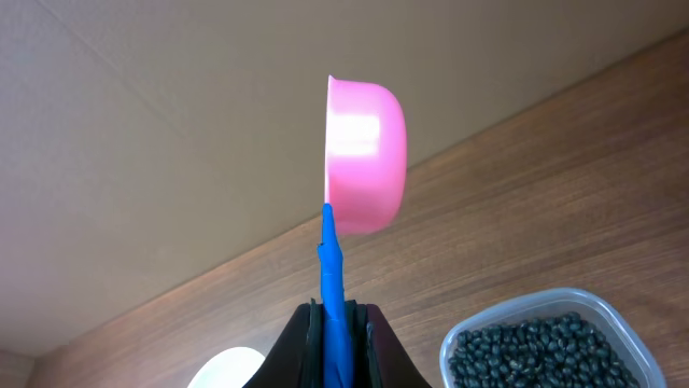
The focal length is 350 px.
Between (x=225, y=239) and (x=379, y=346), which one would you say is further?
(x=225, y=239)

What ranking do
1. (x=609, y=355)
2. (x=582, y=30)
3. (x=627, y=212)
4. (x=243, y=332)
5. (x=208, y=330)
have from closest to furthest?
(x=609, y=355), (x=627, y=212), (x=582, y=30), (x=243, y=332), (x=208, y=330)

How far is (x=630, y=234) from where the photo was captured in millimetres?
377

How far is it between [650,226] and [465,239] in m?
0.194

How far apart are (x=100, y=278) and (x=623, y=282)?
2.780 ft

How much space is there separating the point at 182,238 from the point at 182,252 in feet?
0.144

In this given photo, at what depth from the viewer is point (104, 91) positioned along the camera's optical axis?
43.0cm

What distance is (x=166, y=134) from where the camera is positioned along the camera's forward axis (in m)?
0.484

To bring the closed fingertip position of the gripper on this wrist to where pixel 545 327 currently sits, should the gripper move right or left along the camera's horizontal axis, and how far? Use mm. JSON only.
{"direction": "right", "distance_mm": 197}

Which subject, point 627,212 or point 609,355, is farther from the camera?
point 627,212

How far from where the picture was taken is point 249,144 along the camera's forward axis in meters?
0.517

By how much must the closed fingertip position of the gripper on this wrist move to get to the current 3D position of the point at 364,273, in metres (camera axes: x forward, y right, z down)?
(0.432, 0.036, 0.086)

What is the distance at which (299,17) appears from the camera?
40.0 centimetres

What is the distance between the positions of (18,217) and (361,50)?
0.594 metres

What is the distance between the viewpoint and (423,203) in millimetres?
542

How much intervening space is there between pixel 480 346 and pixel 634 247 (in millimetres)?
205

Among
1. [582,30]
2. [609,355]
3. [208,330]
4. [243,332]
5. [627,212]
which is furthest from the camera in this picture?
[208,330]

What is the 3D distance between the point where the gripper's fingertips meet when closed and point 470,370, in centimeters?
28.8

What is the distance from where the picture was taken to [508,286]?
41.2cm

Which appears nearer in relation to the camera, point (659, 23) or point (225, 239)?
point (659, 23)

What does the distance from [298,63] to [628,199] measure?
0.422 meters

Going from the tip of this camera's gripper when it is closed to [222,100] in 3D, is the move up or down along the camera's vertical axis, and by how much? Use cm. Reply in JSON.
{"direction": "up", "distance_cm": 15.7}

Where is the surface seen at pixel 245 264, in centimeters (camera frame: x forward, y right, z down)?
(67.4, -18.3, 13.8)

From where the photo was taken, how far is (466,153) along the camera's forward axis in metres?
0.551

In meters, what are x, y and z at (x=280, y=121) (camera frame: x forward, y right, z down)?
(0.495, -0.085, -0.102)

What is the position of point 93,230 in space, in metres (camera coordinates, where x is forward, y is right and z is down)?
(0.595, -0.426, 0.063)

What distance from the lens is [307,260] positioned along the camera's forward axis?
0.600 meters
